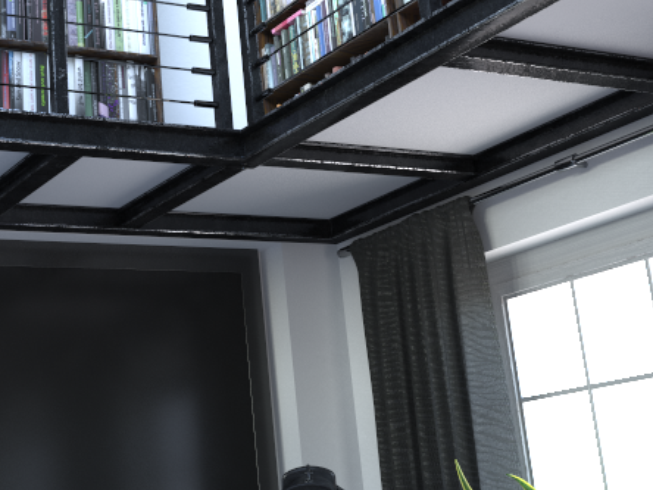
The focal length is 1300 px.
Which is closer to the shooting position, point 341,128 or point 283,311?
point 341,128

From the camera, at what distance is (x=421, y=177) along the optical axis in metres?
4.25

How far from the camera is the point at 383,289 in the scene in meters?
4.65

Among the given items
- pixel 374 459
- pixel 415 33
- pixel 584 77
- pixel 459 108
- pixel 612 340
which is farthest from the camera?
pixel 374 459

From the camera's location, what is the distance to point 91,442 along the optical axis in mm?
4490

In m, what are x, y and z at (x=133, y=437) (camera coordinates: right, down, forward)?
(-0.67, 0.66, 4.58)

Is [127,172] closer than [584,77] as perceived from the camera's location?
No

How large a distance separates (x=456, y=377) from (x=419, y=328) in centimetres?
27

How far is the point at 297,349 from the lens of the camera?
16.0 ft

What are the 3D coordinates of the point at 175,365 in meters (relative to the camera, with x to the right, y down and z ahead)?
(-0.54, 0.43, 4.73)

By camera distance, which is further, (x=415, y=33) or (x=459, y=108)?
(x=459, y=108)

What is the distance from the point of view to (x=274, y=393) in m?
4.96

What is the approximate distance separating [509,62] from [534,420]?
1.54 metres

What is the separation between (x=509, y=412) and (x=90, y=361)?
56.5 inches

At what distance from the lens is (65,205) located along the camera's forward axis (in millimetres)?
4405

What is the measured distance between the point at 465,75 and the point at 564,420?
1.31m

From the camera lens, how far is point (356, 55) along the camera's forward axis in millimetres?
4672

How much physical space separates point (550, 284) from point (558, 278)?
0.16 feet

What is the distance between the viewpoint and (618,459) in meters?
4.07

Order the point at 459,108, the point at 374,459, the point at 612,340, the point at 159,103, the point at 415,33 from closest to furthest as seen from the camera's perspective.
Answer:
the point at 415,33 < the point at 459,108 < the point at 612,340 < the point at 159,103 < the point at 374,459

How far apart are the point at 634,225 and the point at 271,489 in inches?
66.1

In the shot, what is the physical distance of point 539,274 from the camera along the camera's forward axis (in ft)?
14.2

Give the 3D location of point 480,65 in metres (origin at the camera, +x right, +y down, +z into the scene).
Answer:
(0.38, -0.44, 3.23)
